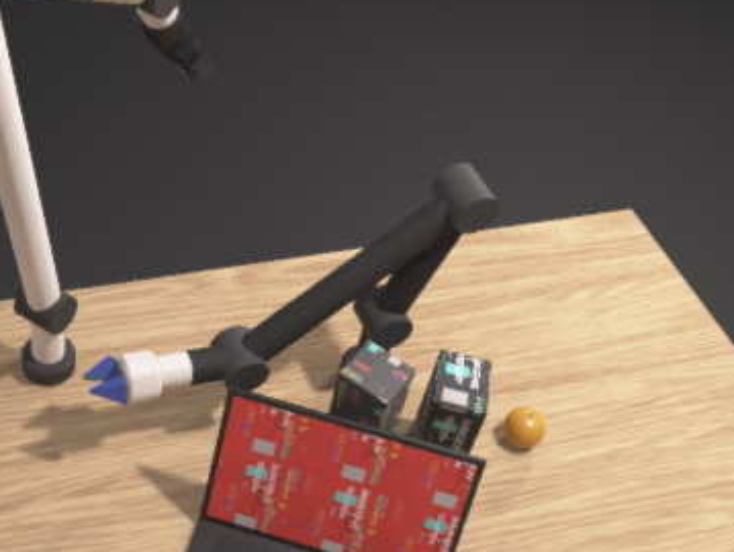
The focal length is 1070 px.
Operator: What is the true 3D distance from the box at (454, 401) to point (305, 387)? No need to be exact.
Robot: 0.3 m.
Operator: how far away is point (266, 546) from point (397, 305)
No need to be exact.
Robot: 0.4 m.
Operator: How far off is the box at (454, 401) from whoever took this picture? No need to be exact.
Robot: 1.4 m.
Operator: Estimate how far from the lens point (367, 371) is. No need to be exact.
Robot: 1.4 m.
